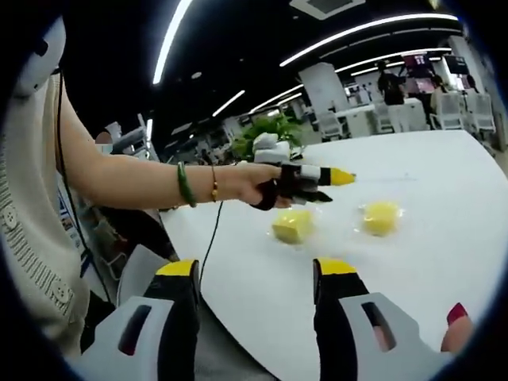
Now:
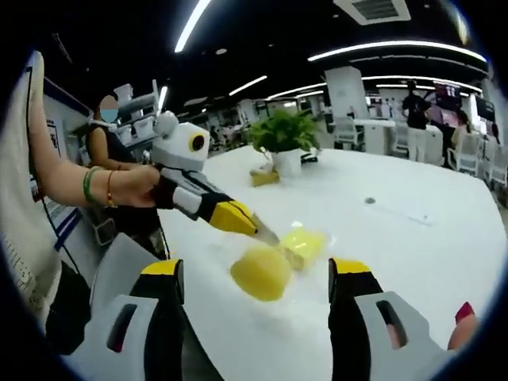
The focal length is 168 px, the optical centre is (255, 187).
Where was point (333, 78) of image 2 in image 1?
[308, 77]
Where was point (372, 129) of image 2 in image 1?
[354, 117]
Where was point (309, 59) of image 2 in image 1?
[281, 64]
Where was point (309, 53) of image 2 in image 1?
[280, 59]
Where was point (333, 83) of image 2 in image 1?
[309, 83]
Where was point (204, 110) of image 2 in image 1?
[192, 136]
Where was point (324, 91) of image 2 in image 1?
[302, 93]
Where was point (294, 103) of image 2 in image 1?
[277, 111]
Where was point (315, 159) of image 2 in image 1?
[300, 156]
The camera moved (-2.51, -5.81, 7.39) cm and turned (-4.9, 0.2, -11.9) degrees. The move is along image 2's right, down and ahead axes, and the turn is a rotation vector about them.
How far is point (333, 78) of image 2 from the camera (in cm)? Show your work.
In image 1: (308, 77)
Lens distortion: too large to triangulate
Estimated depth ≈ 411.1 cm
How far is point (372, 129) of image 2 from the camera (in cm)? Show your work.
In image 1: (354, 117)
Lens distortion: too large to triangulate
Estimated depth ≈ 230.8 cm
